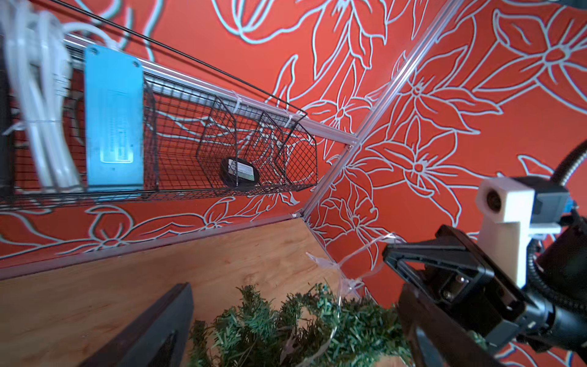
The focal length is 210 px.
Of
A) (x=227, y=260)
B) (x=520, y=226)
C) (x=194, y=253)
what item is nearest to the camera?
(x=520, y=226)

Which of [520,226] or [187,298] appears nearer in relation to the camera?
[187,298]

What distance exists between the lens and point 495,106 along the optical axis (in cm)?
57.6

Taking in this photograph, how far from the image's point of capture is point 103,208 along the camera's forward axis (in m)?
0.408

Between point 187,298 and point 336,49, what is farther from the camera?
point 336,49

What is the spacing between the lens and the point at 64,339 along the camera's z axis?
1.087 feet

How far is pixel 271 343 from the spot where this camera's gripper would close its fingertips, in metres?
0.185

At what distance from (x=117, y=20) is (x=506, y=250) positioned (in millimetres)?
496

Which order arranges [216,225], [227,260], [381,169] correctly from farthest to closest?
[381,169] → [216,225] → [227,260]

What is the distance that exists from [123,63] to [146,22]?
0.269 ft

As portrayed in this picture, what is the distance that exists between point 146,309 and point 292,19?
1.973 ft

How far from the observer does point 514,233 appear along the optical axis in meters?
0.188

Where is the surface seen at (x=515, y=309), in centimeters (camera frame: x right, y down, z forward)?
(18.9, 10.7, 17.7)

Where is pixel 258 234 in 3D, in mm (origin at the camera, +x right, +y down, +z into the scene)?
(-135, 185, 718)

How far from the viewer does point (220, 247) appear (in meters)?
0.602

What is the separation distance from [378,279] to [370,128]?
0.543m

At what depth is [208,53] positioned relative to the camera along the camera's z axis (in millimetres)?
339

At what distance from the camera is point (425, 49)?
0.681 m

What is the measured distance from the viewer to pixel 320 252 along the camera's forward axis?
2.709 ft

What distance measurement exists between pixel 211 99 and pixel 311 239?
25.54 inches

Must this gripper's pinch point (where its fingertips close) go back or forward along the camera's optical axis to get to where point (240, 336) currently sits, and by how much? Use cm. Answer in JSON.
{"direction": "forward", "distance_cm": 13.9}

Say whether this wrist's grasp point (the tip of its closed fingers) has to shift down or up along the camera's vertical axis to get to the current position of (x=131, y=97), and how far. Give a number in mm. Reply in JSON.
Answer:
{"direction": "up", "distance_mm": 139}

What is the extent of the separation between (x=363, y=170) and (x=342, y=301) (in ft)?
2.270

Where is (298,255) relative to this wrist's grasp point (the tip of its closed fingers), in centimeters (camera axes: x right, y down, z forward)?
(0.6, 21.3, 64.9)

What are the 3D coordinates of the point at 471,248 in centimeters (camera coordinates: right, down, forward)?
(18.5, 7.0, 21.8)

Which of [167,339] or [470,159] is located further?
[470,159]

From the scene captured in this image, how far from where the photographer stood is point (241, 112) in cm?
41.4
